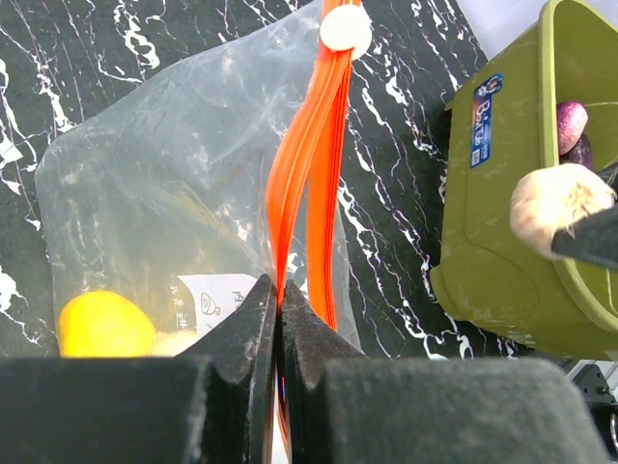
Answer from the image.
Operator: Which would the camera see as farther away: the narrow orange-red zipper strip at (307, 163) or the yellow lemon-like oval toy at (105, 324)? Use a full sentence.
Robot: Comparing how far the narrow orange-red zipper strip at (307, 163) and the yellow lemon-like oval toy at (105, 324) are from the camera, the farther is the yellow lemon-like oval toy.
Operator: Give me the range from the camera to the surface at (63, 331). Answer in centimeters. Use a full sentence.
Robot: The distance from the camera to the surface at (63, 331) is 28.1 cm.
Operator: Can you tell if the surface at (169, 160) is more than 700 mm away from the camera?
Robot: No.
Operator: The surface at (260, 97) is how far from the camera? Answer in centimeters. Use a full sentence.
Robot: The surface at (260, 97) is at a depth of 44.7 cm.
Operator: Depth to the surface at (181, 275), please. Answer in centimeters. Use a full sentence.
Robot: The range from the camera to the surface at (181, 275) is 35.7 cm.
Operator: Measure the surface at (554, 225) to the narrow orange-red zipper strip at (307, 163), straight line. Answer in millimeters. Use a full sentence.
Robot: The surface at (554, 225) and the narrow orange-red zipper strip at (307, 163) are 139 mm apart.
